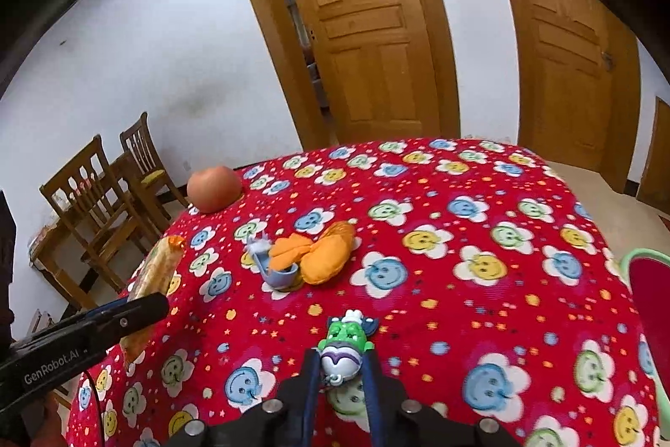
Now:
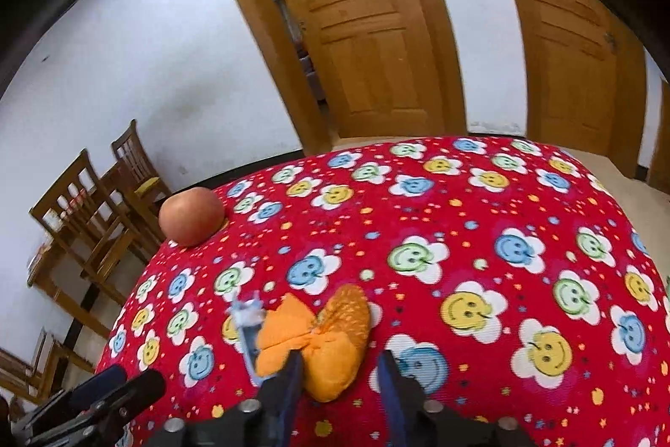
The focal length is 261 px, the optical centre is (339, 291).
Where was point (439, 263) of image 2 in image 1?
[404, 214]
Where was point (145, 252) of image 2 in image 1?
[145, 242]
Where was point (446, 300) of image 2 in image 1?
[407, 234]
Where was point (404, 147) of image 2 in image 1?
[390, 145]
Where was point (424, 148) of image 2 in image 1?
[405, 146]
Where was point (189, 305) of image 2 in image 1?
[210, 249]
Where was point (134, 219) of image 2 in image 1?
[138, 208]
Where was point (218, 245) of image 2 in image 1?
[236, 209]
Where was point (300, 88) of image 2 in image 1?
[305, 94]
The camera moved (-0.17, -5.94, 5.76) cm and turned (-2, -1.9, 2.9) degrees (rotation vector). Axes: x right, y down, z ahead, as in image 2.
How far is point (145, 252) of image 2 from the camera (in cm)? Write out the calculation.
In image 1: (145, 242)
Lens distortion: too large to triangulate
Depth ≈ 144.5 cm
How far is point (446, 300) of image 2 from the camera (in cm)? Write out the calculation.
In image 1: (407, 234)
Lens distortion: too large to triangulate
Depth ≈ 13.7 cm
